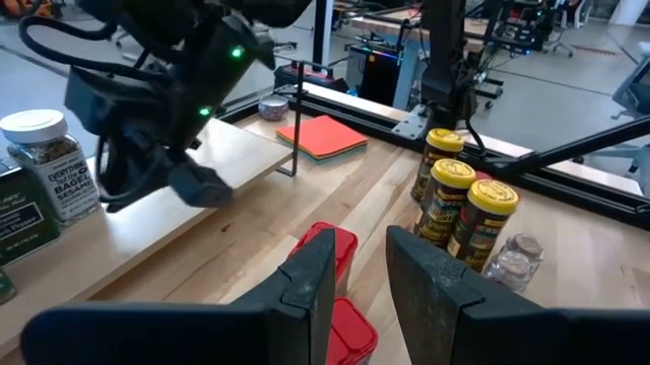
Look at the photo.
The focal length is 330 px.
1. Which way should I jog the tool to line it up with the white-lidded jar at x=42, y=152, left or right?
The white-lidded jar at x=42, y=152? left.
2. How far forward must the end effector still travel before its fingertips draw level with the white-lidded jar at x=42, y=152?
Roughly 189 mm.
